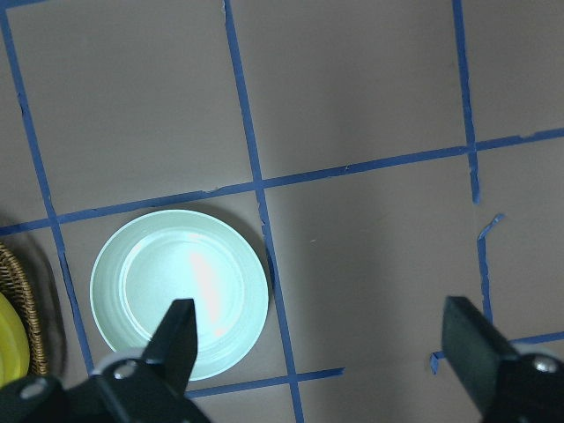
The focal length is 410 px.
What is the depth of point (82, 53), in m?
0.440
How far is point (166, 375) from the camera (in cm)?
11.2
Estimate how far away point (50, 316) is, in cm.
48.7
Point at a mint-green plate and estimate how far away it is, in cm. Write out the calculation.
Pixel: (167, 256)
Edges: (97, 258), (264, 322)
Span in pixels = √((264 - 97)² + (322 - 258)²) = 179 px
True span ≈ 19.7 cm
Depth = focal length · true span / span in pixels = 410 · 19.7 / 179 = 45.1 cm
